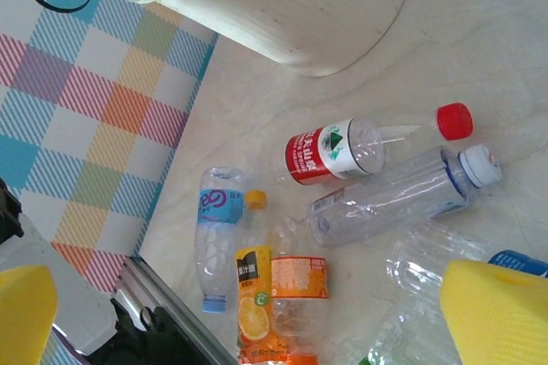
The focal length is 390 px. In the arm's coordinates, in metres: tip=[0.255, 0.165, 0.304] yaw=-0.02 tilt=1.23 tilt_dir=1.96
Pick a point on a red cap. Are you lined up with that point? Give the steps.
Red cap: at (456, 125)
Going straight down, the gripper lands: right of the picture
Error right in the picture ~ -0.009 m
Error up in the picture ~ 0.170 m
Picture right, in the arm's axes = (cos(yaw), sin(yaw)) = (cos(-0.02), sin(-0.02)) = (1.000, -0.020)
Picture up, in the arm's axes = (-sin(yaw), cos(yaw)) = (0.020, 1.000)
Move = error right * picture right + error up * picture up = -0.009 * (1.000, -0.020) + 0.170 * (0.020, 1.000) = (-0.006, 0.170) m
New position = tip + move = (0.255, 0.165) + (-0.006, 0.170) = (0.249, 0.335) m
Distance to move = sqrt((-0.006)**2 + 0.170**2) = 0.170 m
Lined up (within 0.02 m)? 0.170 >= 0.02, so no
